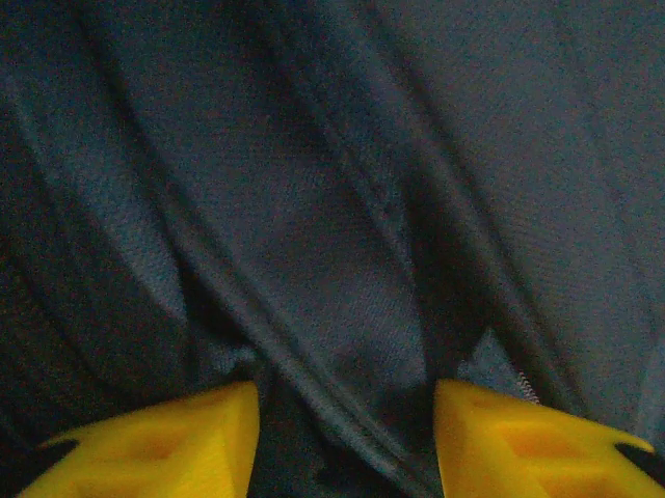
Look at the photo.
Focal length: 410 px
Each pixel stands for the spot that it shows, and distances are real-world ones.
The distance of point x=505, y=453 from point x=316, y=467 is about 0.05 metres.
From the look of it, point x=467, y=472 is 0.07 metres from the camera.
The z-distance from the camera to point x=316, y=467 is 0.09 metres.
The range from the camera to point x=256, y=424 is 0.09 metres.
